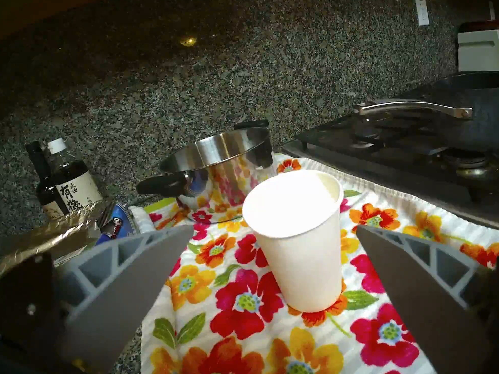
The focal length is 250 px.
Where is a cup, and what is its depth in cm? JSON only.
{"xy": [291, 210], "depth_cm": 23.1}
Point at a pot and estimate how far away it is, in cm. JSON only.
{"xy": [212, 174], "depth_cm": 33.5}
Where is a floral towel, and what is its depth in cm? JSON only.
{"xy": [225, 347], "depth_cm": 19.6}
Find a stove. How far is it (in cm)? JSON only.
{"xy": [394, 149], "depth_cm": 43.8}
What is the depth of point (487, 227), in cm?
22.5
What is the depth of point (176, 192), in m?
0.329
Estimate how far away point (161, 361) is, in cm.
17.3
